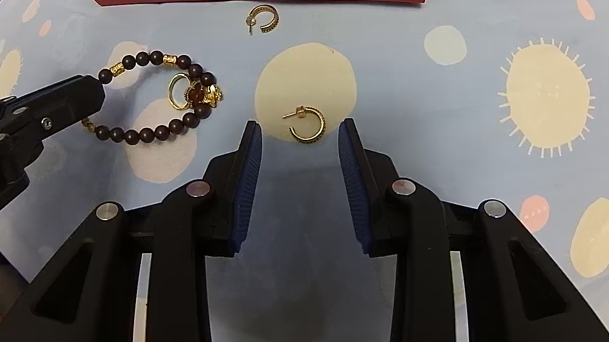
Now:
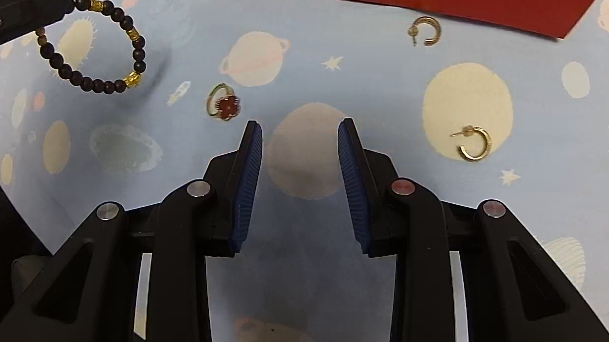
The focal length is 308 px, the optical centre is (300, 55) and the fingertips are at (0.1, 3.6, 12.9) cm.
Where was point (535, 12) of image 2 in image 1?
out of view
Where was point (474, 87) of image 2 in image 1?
[310, 67]
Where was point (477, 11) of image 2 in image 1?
out of view
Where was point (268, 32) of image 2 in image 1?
[133, 41]
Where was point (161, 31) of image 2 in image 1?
[63, 53]
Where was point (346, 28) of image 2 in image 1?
[194, 27]
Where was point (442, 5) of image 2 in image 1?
out of view
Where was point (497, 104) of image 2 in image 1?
[335, 82]
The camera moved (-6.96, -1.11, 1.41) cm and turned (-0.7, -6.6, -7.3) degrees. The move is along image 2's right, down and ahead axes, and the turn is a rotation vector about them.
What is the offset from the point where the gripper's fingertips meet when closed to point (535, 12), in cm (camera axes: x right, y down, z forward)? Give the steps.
Match in image 1: out of view, so can't triangulate
Depth by eye: about 13.1 cm
Right of the camera: about 12.9 cm
Down from the camera: about -2.3 cm
From the fingertips = (right, down, depth) - fingertips = (12.9, -2.3, 13.1) - (0.1, 3.6, 12.9) = (12.8, -5.9, 0.2) cm
Would closing now pinch that exact spot? no
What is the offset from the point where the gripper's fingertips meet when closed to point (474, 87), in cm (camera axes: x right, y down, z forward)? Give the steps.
Match in image 1: (310, 67)
Lens distortion: too large to triangulate
Depth by eye: about 14.5 cm
Right of the camera: about 9.3 cm
Down from the camera: about 1.7 cm
From the fingertips = (right, down, depth) - fingertips = (9.3, 1.7, 14.5) - (0.1, 3.6, 12.9) = (9.2, -1.9, 1.6) cm
Would closing now pinch that exact spot? no
